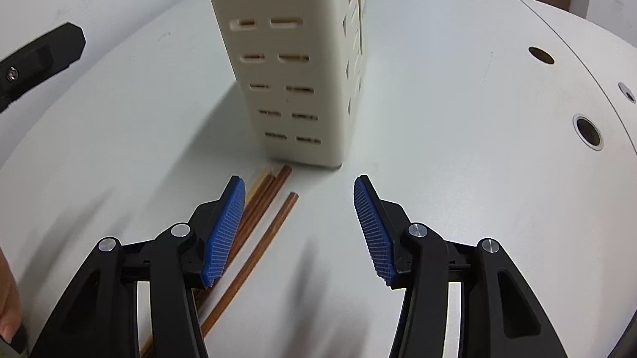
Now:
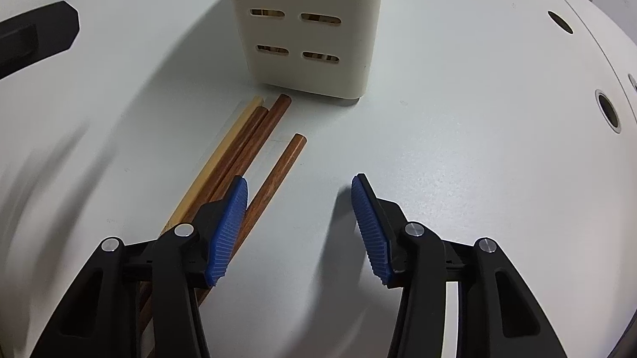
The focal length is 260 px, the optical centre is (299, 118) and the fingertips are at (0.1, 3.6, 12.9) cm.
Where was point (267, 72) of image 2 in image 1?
[272, 147]
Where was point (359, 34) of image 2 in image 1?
[332, 110]
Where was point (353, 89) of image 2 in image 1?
[335, 157]
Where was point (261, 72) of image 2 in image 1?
[269, 147]
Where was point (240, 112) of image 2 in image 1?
[255, 179]
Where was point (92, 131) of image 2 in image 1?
[119, 194]
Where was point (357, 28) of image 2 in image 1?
[329, 106]
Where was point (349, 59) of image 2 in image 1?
[327, 132]
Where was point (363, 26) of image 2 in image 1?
[334, 103]
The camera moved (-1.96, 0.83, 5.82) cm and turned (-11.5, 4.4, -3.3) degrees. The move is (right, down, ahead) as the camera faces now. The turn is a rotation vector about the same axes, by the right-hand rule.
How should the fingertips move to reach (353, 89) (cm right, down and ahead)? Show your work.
Match in image 1: (335, 157)
Lens distortion: small
With the camera's turn undone = (335, 157) rotated by (11.5, -4.4, 3.3) degrees = (314, 106)
Parallax in x = 314 - 353 = -39 px
Pixels from centre = 314 - 299 = 15 px
Depth = (focal length * move right - pixels from centre * move ahead) / parallax = (260 * (-1.96) - 15 * 5.82) / (-39) = (-509.6 - 87.3) / (-39) = -596.9 / (-39) = 15.3 cm
Right of the camera = (x - centre x) * depth / focal length = (353 - 299) * 15.3 / 260 = 3.2 cm
Down from the camera = (y - centre y) * depth / focal length = (89 - 118) * 15.3 / 260 = -1.7 cm
From the fingertips = (right, down, depth) - fingertips = (3.2, -1.7, 15.3) - (0.1, 3.6, 12.9) = (3.1, -5.3, 2.4) cm
Would the fingertips close on that exact spot? no
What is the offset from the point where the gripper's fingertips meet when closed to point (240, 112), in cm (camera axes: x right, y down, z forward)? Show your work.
Match in image 1: (255, 179)
Lens distortion: too large to triangulate
Depth ~ 16.2 cm
Right of the camera = (x - centre x) * depth / focal length = (240 - 299) * 16.2 / 260 = -3.7 cm
Down from the camera = (y - centre y) * depth / focal length = (112 - 118) * 16.2 / 260 = -0.4 cm
From the fingertips = (right, down, depth) - fingertips = (-3.7, -0.4, 16.2) - (0.1, 3.6, 12.9) = (-3.8, -4.0, 3.3) cm
Would the fingertips close on that exact spot? no
